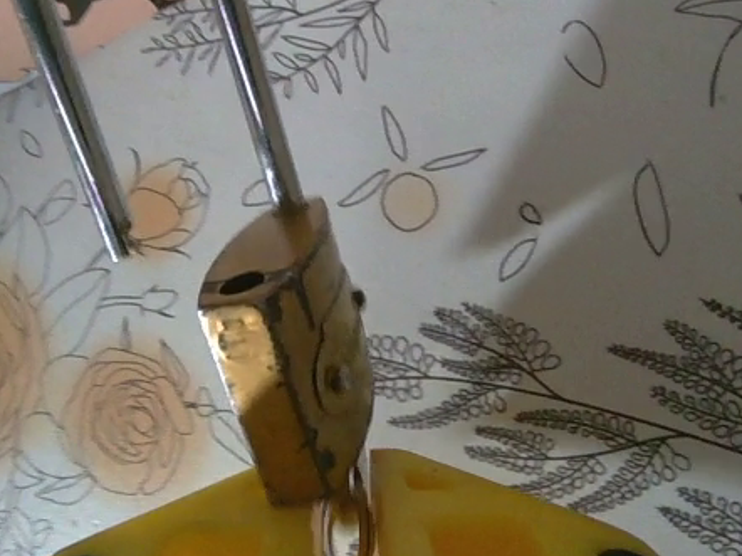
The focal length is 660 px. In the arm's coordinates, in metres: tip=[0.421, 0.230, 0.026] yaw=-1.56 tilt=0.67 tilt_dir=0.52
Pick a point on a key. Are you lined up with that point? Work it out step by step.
Key: pixel (358, 524)
Spot straight below the gripper: (345, 484)
Error right in the image ≈ 0.003 m
Error up in the image ≈ -0.004 m
Image right, in the arm's axes = (cos(yaw), sin(yaw)) = (cos(-1.56), sin(-1.56)) = (0.011, -1.000)
Image up, in the arm's axes = (-sin(yaw), cos(yaw)) = (1.000, 0.011)
Move = error right · image right + error up · image up = 0.003 · (0.011, -1.000) + (-0.004) · (1.000, 0.011) = (-0.004, -0.003) m
Goal = tip + move = (0.421, 0.230) + (-0.004, -0.003) = (0.417, 0.227) m
Distance to move = √((-0.004)² + (-0.003)²) = 0.005 m
Lined up (within 0.02 m)? 0.005 < 0.02, so yes
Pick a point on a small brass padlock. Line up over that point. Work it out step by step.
Small brass padlock: pixel (291, 355)
Spot straight below the gripper: (345, 484)
Error right in the image ≈ 0.005 m (as if seen from straight overhead; perspective puts the point's pixel left of the landing spot)
Error up in the image ≈ 0.020 m
Image right, in the arm's axes = (cos(yaw), sin(yaw)) = (cos(-1.56), sin(-1.56)) = (0.011, -1.000)
Image up, in the arm's axes = (-sin(yaw), cos(yaw)) = (1.000, 0.011)
Move = error right · image right + error up · image up = 0.005 · (0.011, -1.000) + 0.020 · (1.000, 0.011) = (0.020, -0.005) m
Goal = tip + move = (0.421, 0.230) + (0.020, -0.005) = (0.441, 0.225) m
Distance to move = √(0.020² + (-0.005)²) = 0.021 m
Lined up before moving (within 0.02 m)? 0.021 ≥ 0.02, so no
